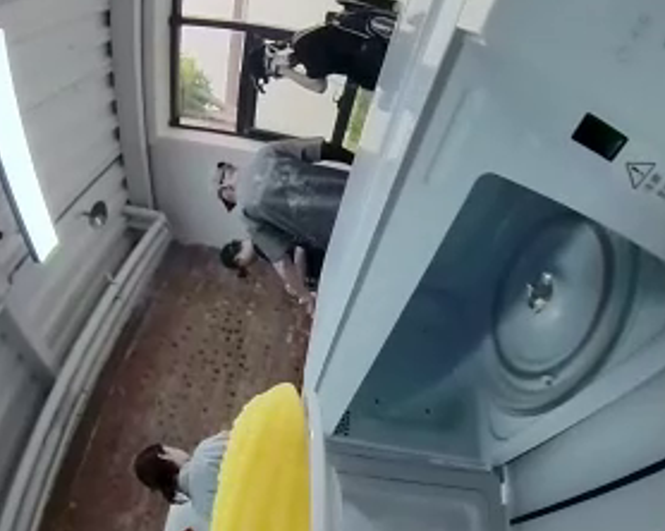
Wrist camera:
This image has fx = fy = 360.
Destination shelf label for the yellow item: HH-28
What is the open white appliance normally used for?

It looks like a microwave, which is normally used for heating food.

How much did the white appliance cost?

Can't tell from the photo.

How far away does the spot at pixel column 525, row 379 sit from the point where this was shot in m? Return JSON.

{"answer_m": 0.313}

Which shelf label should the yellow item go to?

The yellow item should go to shelf HH-28.

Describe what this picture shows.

A sideways view shows an open white appliance with a round plate inside, a yellow bumpy object beside it, and several people in the room behind.

